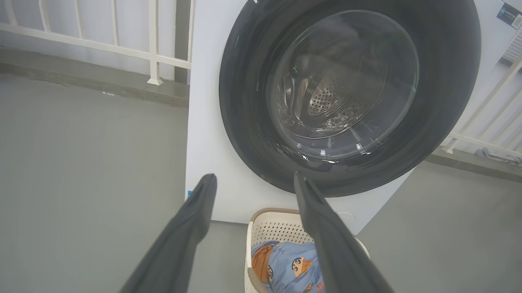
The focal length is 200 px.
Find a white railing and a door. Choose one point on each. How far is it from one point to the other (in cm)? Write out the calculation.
White railing: pixel (153, 41), depth ≈ 95.4 cm
Door: pixel (244, 102), depth ≈ 36.6 cm
Difference across the image ≈ 64.8 cm
Depth difference = 95.4 - 36.6 = 58.8 cm
Distance = √(difference across the image² + depth difference²) = √(64.8² + 58.8²) = 87.5 cm
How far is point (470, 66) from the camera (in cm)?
32.4
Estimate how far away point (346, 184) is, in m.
0.47
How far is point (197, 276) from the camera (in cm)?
45.5
